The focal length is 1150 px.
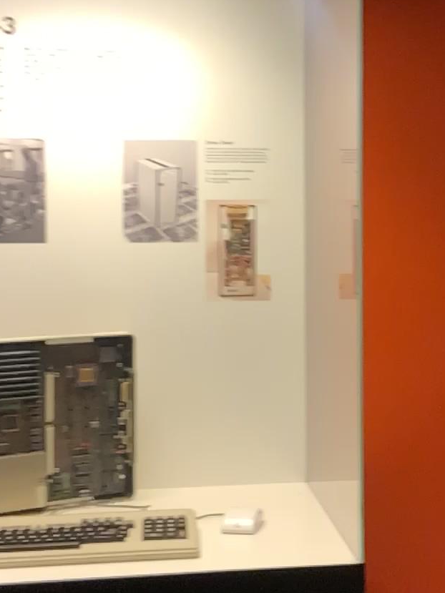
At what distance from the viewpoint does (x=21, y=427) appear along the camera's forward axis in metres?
1.93

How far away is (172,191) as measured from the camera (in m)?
1.81

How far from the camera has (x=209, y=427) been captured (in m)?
1.84

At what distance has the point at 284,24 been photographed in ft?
5.96

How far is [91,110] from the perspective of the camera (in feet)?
5.88

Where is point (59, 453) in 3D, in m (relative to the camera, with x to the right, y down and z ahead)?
(-0.25, 0.24, 1.83)

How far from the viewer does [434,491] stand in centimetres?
249

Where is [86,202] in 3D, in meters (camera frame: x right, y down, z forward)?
(-0.21, -0.15, 1.80)

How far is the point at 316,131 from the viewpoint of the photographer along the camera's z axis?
1817mm

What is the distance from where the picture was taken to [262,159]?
1828 millimetres

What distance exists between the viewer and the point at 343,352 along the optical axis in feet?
7.74
